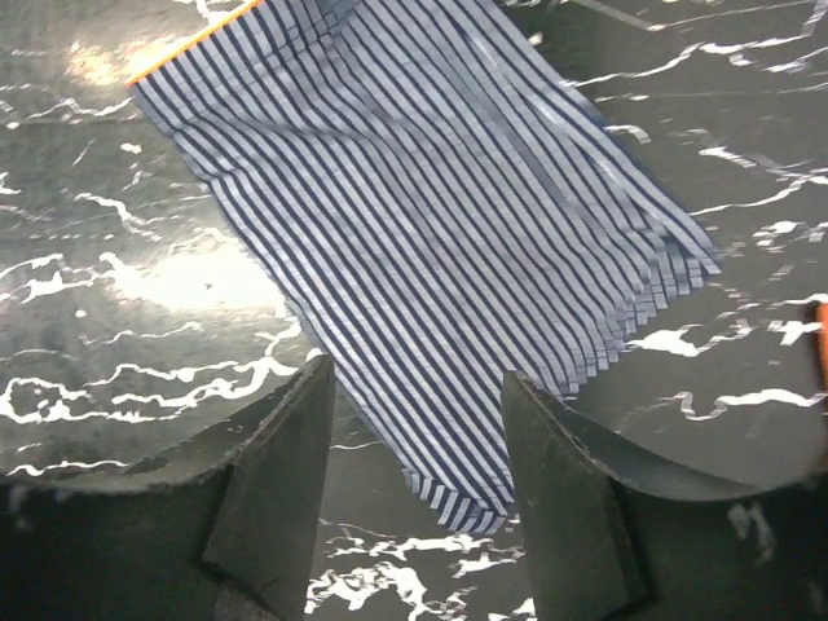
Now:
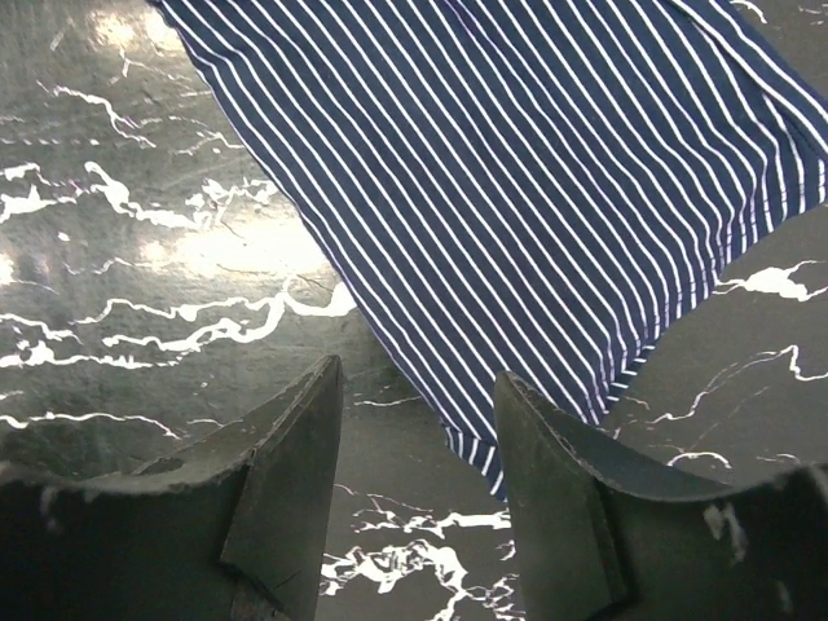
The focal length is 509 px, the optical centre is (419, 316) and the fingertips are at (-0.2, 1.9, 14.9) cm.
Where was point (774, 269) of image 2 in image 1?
[664, 331]
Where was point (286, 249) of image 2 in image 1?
[270, 322]
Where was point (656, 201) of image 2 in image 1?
[569, 287]
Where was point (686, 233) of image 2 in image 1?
[595, 311]
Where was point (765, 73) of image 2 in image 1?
[649, 193]
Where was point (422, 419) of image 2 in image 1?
[383, 460]
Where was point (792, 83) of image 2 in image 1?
[669, 202]
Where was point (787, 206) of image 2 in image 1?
[674, 289]
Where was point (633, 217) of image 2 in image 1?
[548, 301]
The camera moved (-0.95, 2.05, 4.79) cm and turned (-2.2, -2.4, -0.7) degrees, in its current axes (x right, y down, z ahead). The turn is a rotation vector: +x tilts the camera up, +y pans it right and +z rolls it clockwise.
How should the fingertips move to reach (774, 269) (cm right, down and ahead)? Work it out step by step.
Match in image 1: (664, 331)
Lens distortion: small
Without the rotation = (664, 331) rotated by (2.2, 2.4, 0.7) degrees = (691, 315)
Disparity in x = 691 - 774 = -83 px
Pixels from centre = 691 - 419 = 272 px
Depth = (focal length * move right - pixels from centre * move ahead) / disparity = (509 * (-0.95) - 272 * 4.79) / (-83) = (-483.55 - 1302.88) / (-83) = -1786.43 / (-83) = 21.5 cm
Right of the camera ≈ 15.3 cm
Down from the camera ≈ -2.0 cm
From the fingertips = (right, down, depth) - fingertips = (15.3, -2.0, 21.5) - (-0.2, 1.9, 14.9) = (15.5, -3.9, 6.6) cm
Would closing now pinch that exact spot? no
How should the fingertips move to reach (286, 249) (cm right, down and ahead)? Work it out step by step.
Match in image 1: (270, 322)
Lens distortion: small
Without the rotation = (270, 322) rotated by (2.2, 2.4, 0.7) degrees = (293, 301)
Disparity in y = 301 - 249 = 52 px
Pixels from centre = 301 - 316 = -15 px
Depth = (focal length * move down - pixels from centre * move ahead) / disparity = (509 * 2.05 - (-15) * 4.79) / 52 = (1043.45 - (-71.85)) / 52 = 1115.3 / 52 = 21.4 cm
Right of the camera = (x - centre x) * depth / focal length = (286 - 419) * 21.4 / 509 = -5.6 cm
Down from the camera = (y - centre y) * depth / focal length = (249 - 316) * 21.4 / 509 = -2.8 cm
From the fingertips = (right, down, depth) - fingertips = (-5.6, -2.8, 21.4) - (-0.2, 1.9, 14.9) = (-5.4, -4.7, 6.5) cm
Would closing now pinch that exact spot? no
